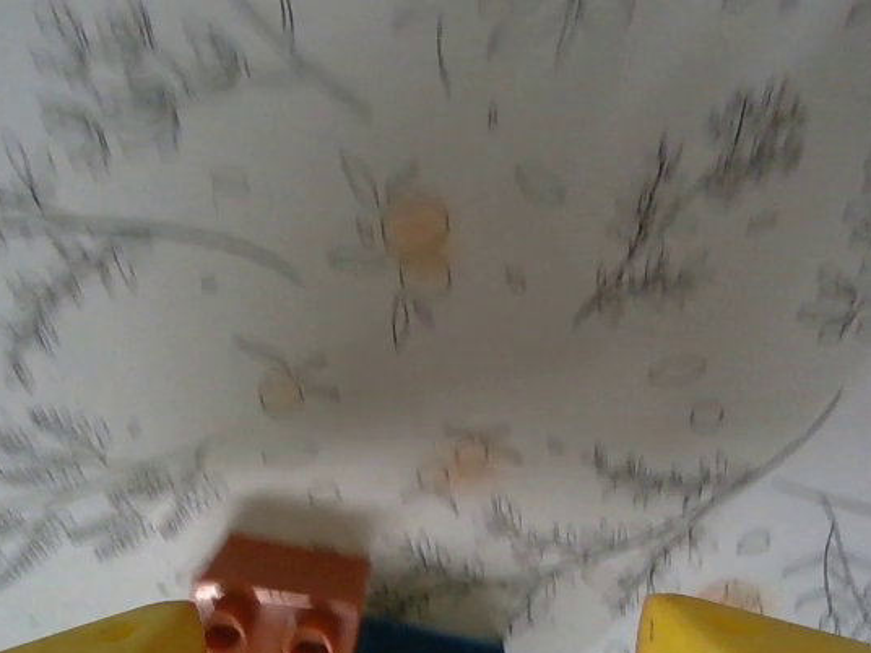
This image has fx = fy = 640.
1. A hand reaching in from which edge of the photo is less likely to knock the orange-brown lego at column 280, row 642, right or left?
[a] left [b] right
[b]
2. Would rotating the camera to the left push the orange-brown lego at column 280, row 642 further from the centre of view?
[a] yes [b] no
[b]
